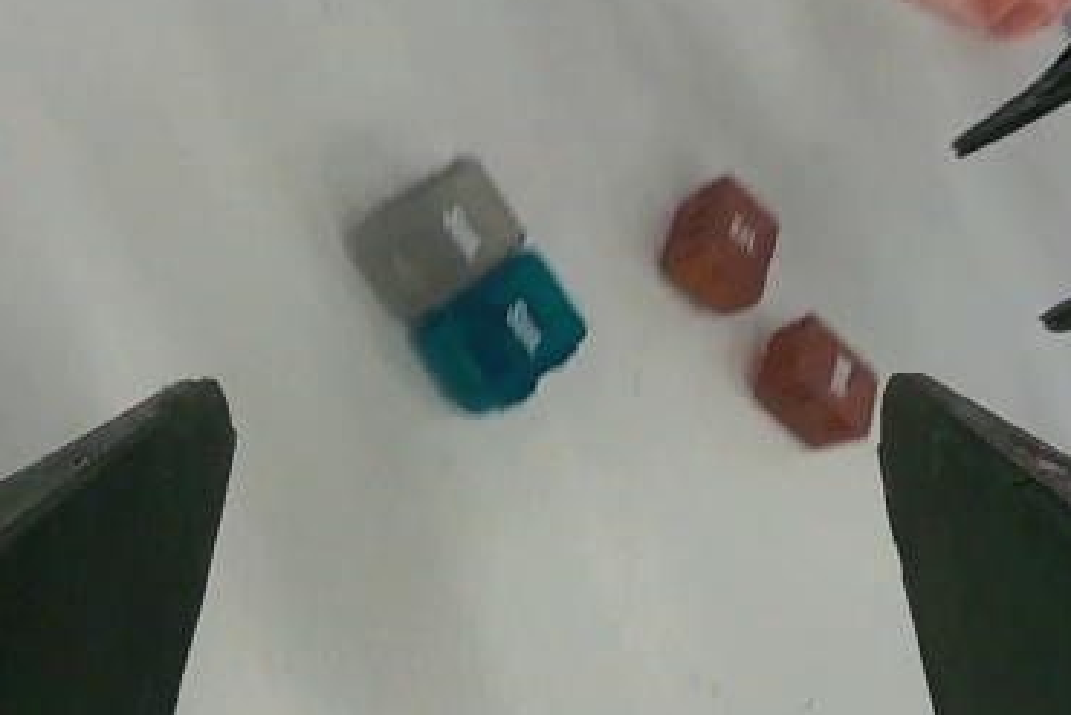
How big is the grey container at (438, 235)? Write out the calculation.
Real span ≈ 4.0 cm
Edge pixels: (371, 282), (500, 194)
Span in the image = √((500 - 371)² + (282 - 194)²) = 156 px
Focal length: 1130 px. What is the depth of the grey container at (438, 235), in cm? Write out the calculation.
Distance from the camera = focal length · real span / span in the image = 1130 · 4.0 / 156 = 29.0 cm
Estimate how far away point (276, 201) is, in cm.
27.3
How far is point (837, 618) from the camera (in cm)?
35.5
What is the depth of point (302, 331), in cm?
26.5
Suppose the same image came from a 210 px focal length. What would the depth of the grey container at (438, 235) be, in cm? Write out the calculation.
Distance from the camera = focal length · real span / span in the image = 210 · 4.0 / 156 = 5.4 cm
